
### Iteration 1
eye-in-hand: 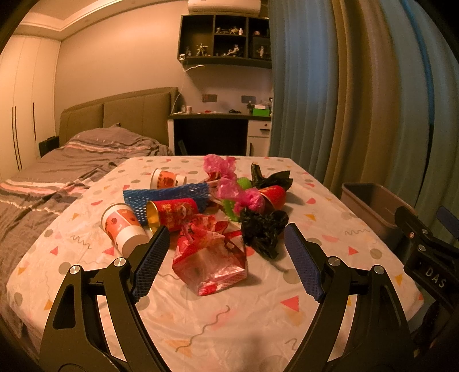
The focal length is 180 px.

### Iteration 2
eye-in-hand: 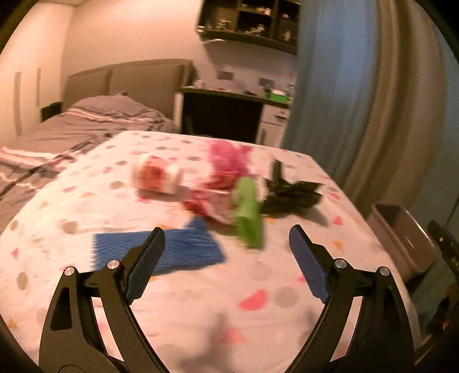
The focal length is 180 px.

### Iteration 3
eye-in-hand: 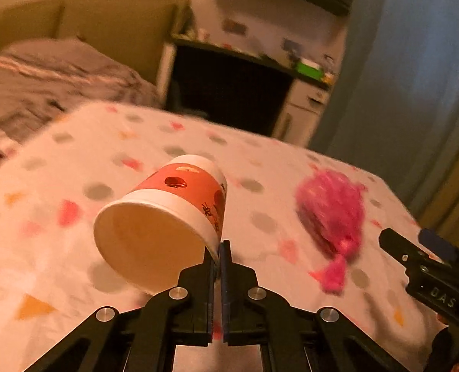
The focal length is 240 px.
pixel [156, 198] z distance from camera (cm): 10.5
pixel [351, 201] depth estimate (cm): 23.0
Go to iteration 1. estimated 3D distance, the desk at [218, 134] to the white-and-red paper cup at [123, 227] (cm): 159.8
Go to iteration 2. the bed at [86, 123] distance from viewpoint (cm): 107.8
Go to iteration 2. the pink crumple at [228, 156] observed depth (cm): 36.2
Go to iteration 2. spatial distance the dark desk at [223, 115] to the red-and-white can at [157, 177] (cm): 140.1
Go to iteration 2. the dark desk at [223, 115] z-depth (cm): 153.7
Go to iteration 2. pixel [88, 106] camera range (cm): 118.6
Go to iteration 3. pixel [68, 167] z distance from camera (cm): 23.7
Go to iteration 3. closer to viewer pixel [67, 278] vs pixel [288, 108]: pixel [67, 278]
